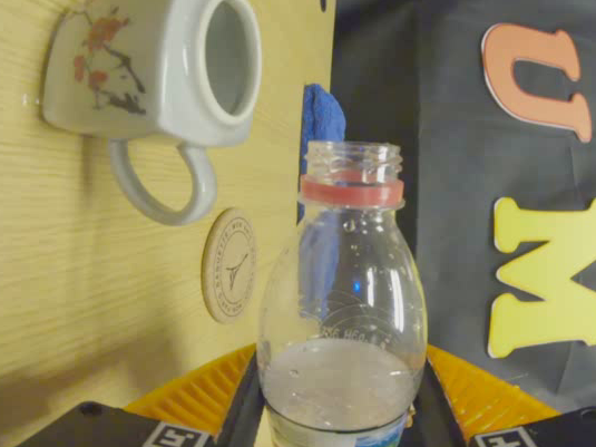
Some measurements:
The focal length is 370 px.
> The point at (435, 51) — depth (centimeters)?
Roughly 66.6 centimeters.
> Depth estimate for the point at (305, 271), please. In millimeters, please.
About 107 millimeters from the camera.
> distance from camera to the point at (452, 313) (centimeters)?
Close to 61.8 centimeters.
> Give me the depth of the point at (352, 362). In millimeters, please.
Roughly 99 millimeters from the viewpoint.
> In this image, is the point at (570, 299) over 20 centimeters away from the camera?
Yes
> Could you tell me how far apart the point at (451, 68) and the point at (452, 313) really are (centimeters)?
Best guess: 58.6 centimeters.
